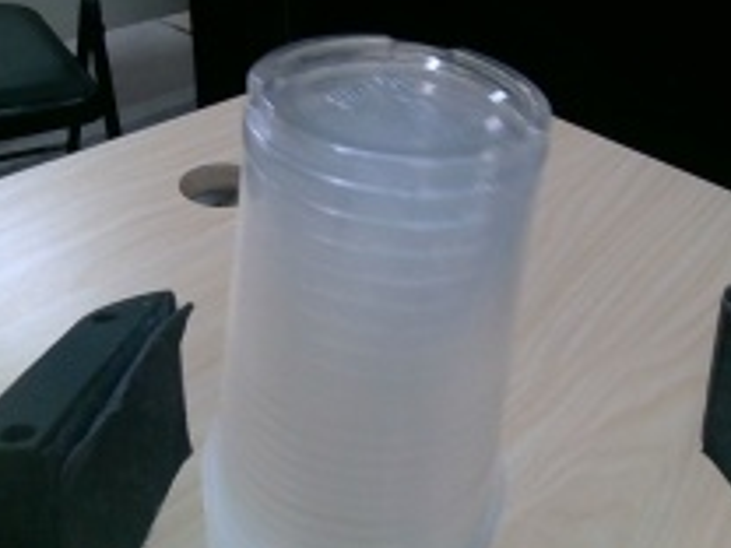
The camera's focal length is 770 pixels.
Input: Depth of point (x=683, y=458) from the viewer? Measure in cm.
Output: About 31.7 cm
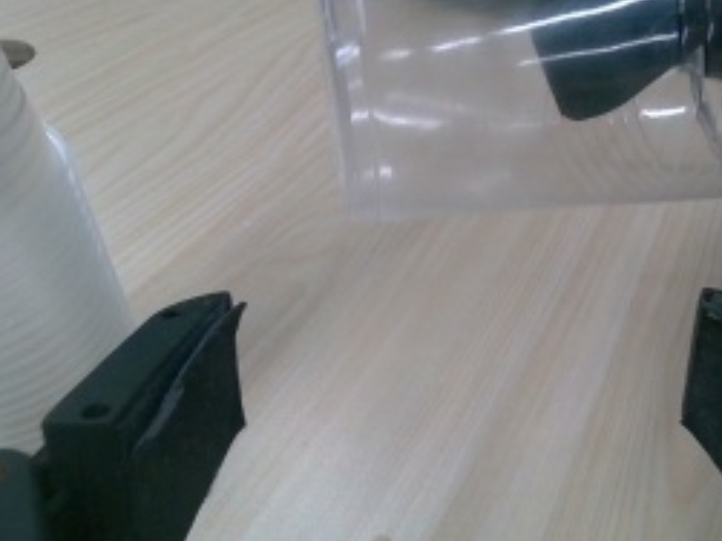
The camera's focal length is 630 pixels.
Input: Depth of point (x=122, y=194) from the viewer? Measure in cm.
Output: About 31.3 cm
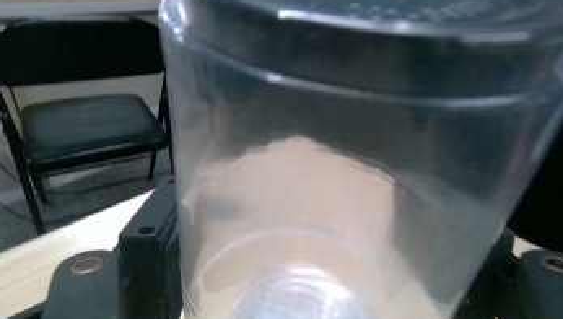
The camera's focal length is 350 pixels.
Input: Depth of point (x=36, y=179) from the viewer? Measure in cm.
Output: About 117.2 cm
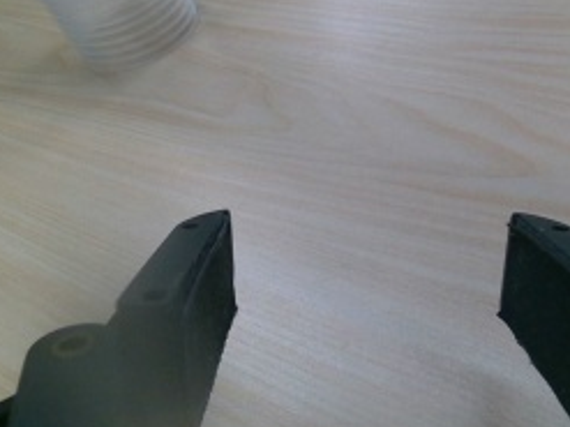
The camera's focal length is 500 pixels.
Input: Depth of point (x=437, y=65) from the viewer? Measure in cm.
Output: About 20.6 cm
